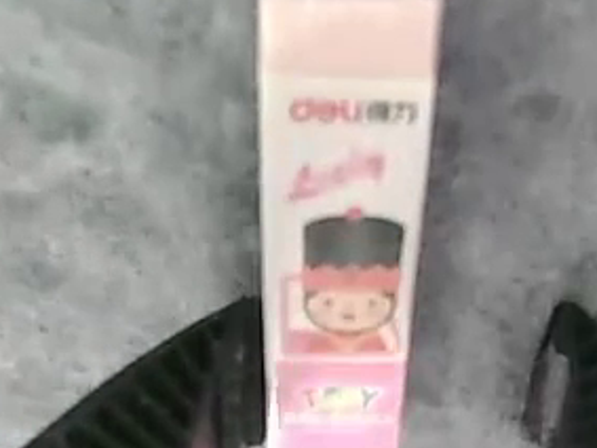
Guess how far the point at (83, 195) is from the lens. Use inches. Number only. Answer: 4.5
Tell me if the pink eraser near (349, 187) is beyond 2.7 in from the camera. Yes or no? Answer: yes
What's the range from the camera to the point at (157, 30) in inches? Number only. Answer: 3.9
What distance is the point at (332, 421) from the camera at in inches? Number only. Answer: 4.5
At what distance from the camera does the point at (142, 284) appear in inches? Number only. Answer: 4.7
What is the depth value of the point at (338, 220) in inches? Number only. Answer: 3.6
